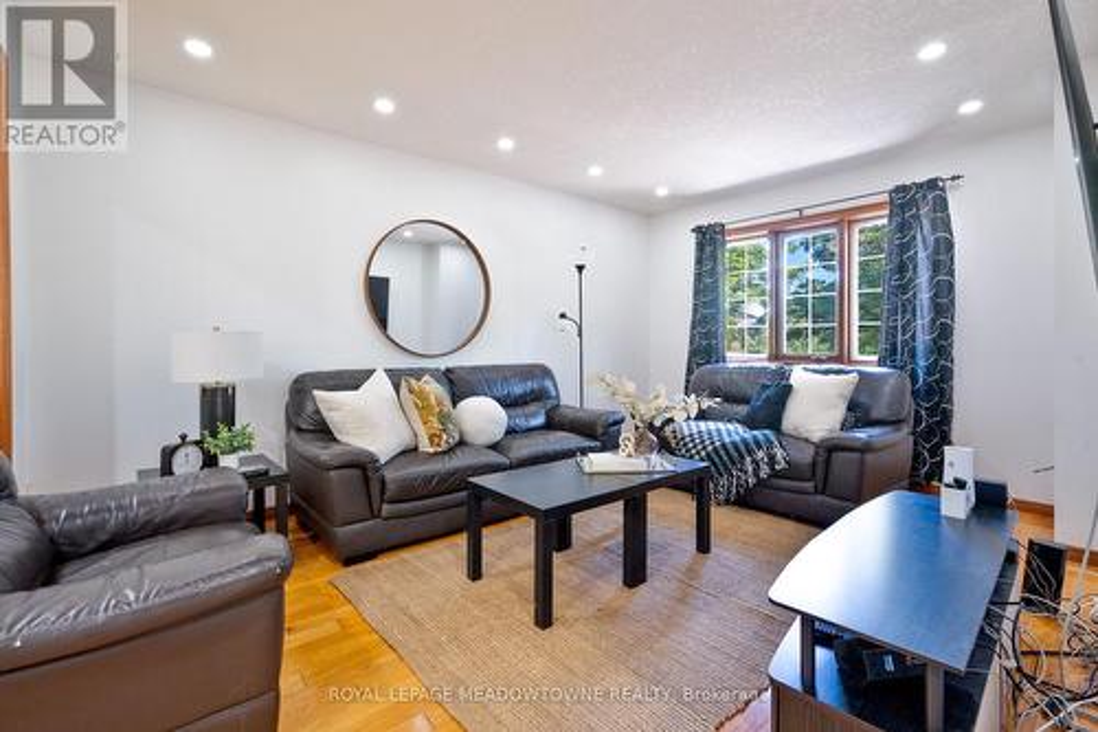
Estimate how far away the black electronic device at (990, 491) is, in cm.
206.8
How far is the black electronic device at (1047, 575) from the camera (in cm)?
202.5
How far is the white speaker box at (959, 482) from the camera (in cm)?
196.8
